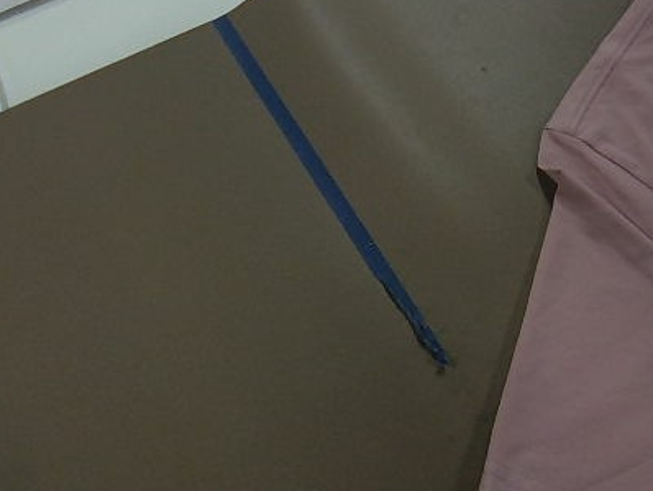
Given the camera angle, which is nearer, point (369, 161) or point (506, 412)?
point (506, 412)

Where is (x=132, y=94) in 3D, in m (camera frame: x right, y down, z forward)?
(-0.115, -0.089, 0.450)

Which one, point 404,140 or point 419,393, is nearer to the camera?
point 419,393

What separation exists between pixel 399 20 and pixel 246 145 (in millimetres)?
127

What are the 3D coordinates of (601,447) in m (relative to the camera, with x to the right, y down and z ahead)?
(0.131, 0.096, 0.366)

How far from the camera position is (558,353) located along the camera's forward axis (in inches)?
15.13

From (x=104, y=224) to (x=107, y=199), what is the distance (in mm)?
15

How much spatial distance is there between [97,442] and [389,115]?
0.763ft

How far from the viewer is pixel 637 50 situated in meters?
0.453

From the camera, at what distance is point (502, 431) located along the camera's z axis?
1.214 feet

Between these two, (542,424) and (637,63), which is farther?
(637,63)

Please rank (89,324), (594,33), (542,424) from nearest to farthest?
(542,424)
(89,324)
(594,33)

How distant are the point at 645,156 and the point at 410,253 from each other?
0.484ft

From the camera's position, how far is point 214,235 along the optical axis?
0.415 metres

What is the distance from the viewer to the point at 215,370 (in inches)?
15.25

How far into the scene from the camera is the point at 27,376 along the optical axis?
1.274ft

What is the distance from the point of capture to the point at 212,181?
42.7 cm

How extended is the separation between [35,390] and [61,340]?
0.086ft

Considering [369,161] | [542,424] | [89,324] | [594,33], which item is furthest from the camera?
[594,33]

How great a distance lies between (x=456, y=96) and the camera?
444 mm

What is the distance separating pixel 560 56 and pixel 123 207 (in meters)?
0.272

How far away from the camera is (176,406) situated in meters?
0.381

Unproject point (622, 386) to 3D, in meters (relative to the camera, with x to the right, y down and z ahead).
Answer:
(0.146, 0.070, 0.377)
